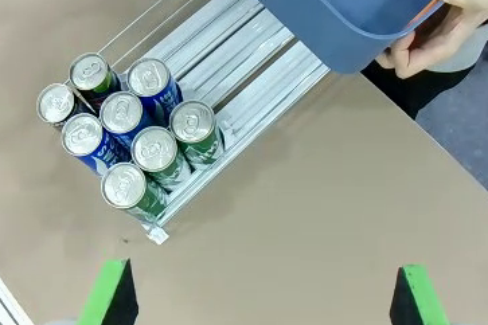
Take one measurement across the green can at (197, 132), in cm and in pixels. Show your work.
Actual span ≈ 4.6 cm
Edge pixels: (179, 143), (216, 123)
Apparent span = √((216 - 179)² + (143 - 123)²) = 42 px
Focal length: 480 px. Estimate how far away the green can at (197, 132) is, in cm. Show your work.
Distance from the camera = focal length · actual span / apparent span = 480 · 4.6 / 42 = 52.6 cm
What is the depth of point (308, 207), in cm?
64.5
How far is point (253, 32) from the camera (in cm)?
71.7
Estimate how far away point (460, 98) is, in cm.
164.1
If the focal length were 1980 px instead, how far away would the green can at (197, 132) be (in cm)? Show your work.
Distance from the camera = focal length · actual span / apparent span = 1980 · 4.6 / 42 = 216.9 cm
